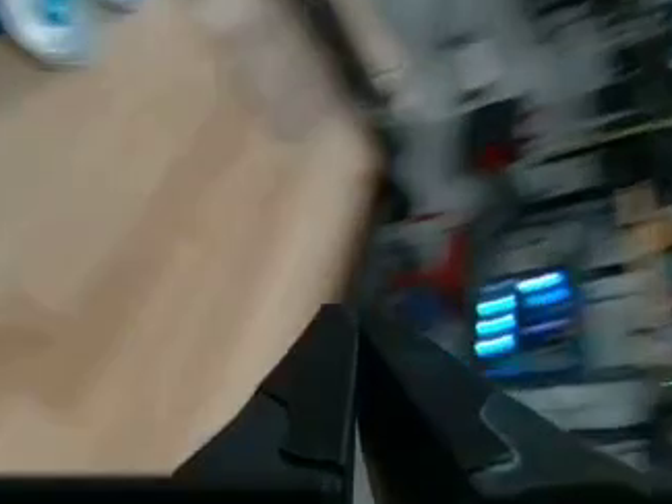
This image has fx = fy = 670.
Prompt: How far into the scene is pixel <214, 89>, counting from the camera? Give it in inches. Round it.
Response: Depth: 23 in.

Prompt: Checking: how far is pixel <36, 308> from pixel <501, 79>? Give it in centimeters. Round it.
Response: Approximately 417 cm.

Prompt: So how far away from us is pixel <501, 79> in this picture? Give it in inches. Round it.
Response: I'd say 166 in.

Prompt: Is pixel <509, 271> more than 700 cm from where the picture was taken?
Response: No.

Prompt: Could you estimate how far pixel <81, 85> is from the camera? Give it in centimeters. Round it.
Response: Roughly 45 cm.

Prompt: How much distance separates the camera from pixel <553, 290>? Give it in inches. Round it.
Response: Estimated at 127 in.

